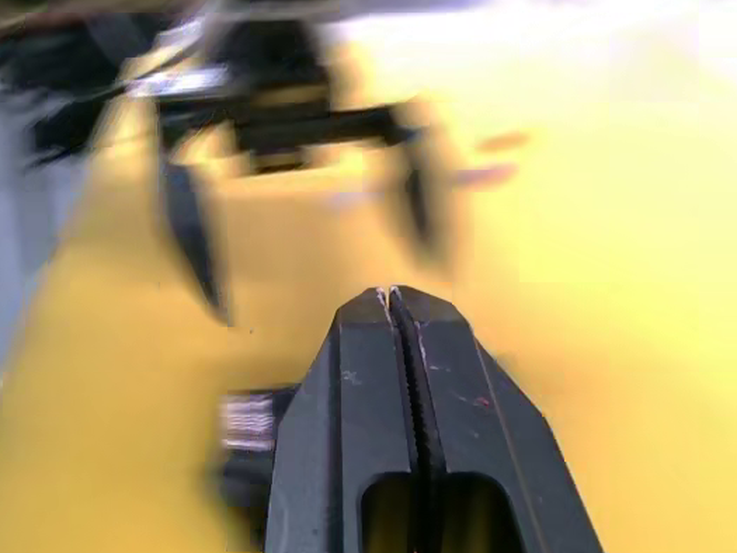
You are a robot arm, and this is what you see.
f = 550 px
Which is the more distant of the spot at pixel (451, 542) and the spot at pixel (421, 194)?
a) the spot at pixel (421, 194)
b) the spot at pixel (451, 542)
a

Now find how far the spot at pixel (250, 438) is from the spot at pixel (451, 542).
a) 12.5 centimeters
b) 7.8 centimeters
a

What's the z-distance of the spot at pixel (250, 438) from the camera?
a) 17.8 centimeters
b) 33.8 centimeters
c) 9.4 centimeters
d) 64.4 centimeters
a

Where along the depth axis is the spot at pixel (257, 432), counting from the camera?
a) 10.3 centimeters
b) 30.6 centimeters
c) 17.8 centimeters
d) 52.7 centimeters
c

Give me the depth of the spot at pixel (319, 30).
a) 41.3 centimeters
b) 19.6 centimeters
b

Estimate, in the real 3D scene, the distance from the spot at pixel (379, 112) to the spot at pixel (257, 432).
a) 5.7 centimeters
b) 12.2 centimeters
b

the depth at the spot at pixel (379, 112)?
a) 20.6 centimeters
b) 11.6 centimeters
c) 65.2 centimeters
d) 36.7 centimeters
a

